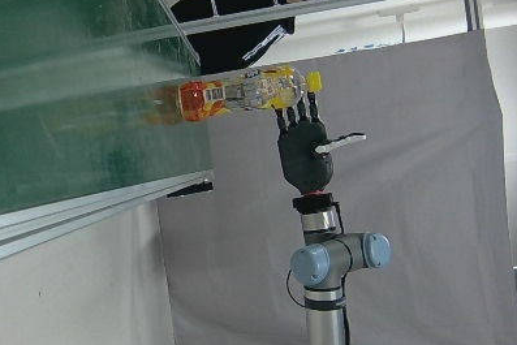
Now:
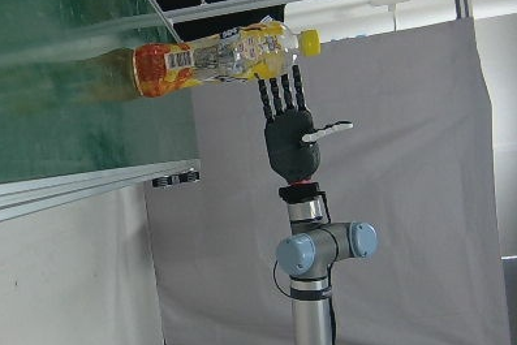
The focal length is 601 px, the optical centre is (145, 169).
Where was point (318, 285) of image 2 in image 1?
[332, 296]
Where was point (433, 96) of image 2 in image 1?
[444, 108]
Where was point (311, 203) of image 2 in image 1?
[325, 214]
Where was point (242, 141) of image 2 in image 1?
[255, 151]
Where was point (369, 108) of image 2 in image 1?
[380, 119]
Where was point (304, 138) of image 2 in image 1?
[317, 149]
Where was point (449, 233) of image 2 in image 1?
[461, 244]
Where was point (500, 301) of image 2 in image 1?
[512, 312]
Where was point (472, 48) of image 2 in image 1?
[483, 60]
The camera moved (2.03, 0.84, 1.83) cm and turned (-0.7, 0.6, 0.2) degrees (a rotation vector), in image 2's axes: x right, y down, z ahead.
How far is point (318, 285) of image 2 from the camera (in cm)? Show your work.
In image 1: (332, 296)
Lens distortion: small
With the camera's turn undone = (332, 296) rotated by (0.7, -0.6, -0.2) degrees = (325, 287)
Parallax in x = 325 − 318 = 7 px, too small to triangulate
Depth ≈ 118.0 cm
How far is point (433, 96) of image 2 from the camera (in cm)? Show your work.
In image 1: (444, 108)
Lens distortion: small
With the camera's turn undone = (444, 108) rotated by (0.7, -0.6, -0.2) degrees = (436, 100)
Parallax in y = 100 − 96 = 4 px, too small to triangulate
Depth ≈ 157.0 cm
